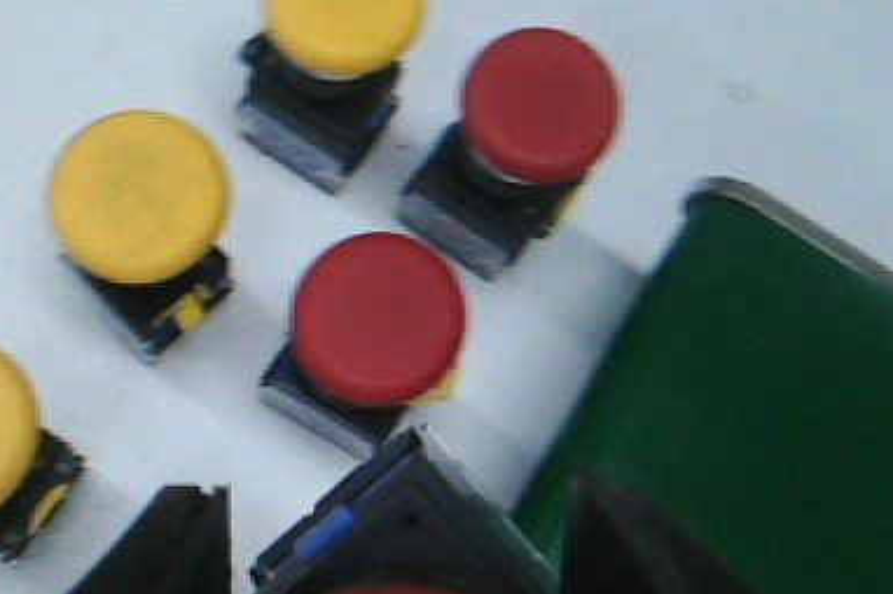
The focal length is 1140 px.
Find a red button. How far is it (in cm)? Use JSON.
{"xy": [538, 87], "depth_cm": 26.0}
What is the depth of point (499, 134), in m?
0.255
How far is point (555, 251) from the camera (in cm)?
33.1
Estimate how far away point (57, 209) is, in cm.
23.7
